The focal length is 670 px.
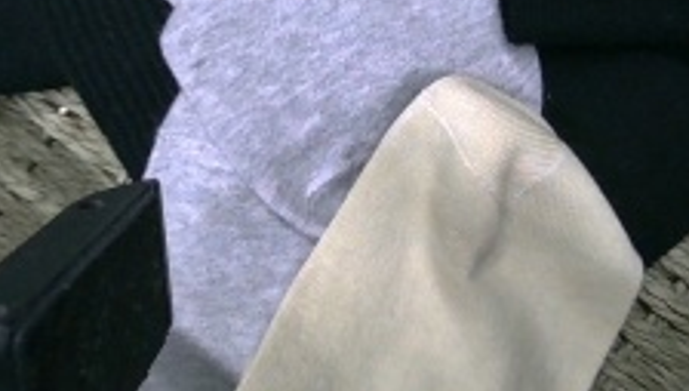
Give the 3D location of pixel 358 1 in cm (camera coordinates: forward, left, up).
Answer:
(14.8, -0.3, 4.3)

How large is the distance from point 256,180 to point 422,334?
0.050 meters

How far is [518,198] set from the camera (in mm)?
143

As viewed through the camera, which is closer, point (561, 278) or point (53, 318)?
point (53, 318)

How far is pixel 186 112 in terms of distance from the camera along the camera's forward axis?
0.156 m

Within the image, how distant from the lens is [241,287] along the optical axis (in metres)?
0.154

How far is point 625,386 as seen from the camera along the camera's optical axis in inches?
6.47

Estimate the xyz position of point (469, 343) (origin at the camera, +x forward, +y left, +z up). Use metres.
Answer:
(0.148, -0.028, -0.033)

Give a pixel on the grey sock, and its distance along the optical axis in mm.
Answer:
[293,35], 145 mm

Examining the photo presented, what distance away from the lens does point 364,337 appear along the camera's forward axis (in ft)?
0.488

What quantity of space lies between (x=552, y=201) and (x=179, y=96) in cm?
9.0

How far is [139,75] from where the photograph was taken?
165mm

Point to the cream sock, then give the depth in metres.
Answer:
(432, 318), 0.148 metres

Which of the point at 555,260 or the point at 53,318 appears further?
the point at 555,260

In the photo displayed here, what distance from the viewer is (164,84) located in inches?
6.47

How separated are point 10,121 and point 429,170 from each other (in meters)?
0.119

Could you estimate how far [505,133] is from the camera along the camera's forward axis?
0.140m

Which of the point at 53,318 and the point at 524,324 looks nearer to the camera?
the point at 53,318

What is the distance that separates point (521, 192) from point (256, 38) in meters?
0.066
